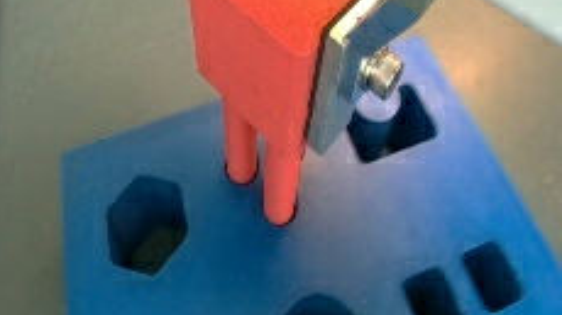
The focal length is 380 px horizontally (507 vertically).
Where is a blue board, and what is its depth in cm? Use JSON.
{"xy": [438, 294], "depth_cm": 18.9}
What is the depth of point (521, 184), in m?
0.258
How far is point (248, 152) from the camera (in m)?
0.188
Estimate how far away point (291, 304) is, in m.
0.177
